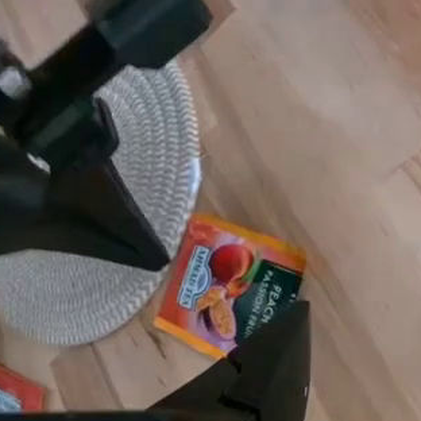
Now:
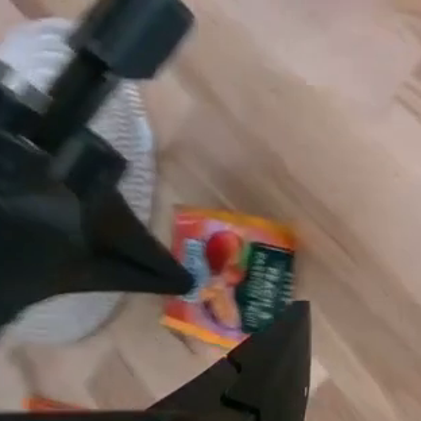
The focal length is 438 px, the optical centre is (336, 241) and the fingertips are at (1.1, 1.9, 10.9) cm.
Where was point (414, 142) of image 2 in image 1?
[410, 209]
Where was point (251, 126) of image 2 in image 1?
[266, 156]
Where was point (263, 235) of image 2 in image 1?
[275, 254]
